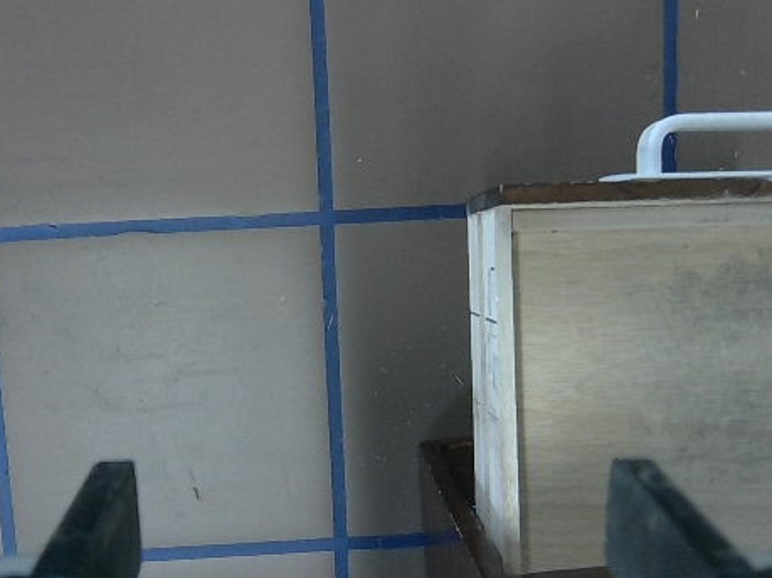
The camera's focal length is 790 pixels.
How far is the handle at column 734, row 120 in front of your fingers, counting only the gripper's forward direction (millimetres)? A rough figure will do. approx. 257 mm
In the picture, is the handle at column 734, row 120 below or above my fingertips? above
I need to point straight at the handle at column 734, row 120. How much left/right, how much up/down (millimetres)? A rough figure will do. right: 192 mm, then up: 67 mm
